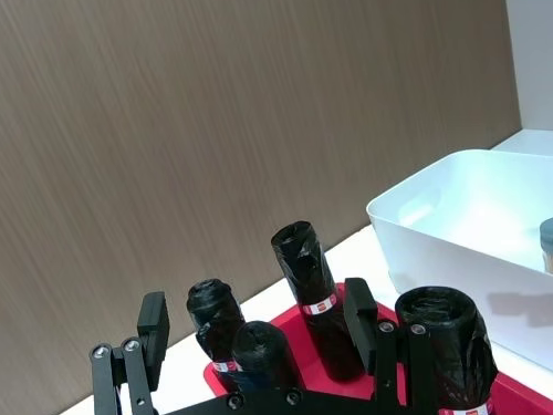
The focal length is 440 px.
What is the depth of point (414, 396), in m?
0.137
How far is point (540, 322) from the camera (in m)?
0.361
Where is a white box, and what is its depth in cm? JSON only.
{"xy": [458, 226], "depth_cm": 58.4}
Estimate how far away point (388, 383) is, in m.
0.139
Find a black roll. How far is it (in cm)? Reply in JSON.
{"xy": [295, 242], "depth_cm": 39.8}
